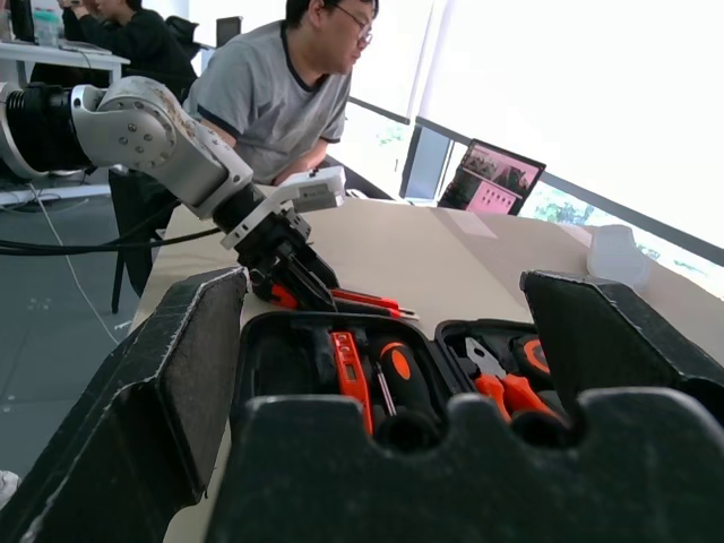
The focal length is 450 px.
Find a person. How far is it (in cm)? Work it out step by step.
Pixel: (289, 79)
Edges: (256, 28), (345, 119)
Size in the image = √((345 - 256)² + (119 - 28)²) = 127 px
Real size ≈ 28.8 cm
Depth = focal length · real size / size in the image = 450 · 28.8 / 127 = 102.0 cm
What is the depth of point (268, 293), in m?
0.375
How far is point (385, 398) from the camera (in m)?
0.292
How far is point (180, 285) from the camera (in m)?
0.079
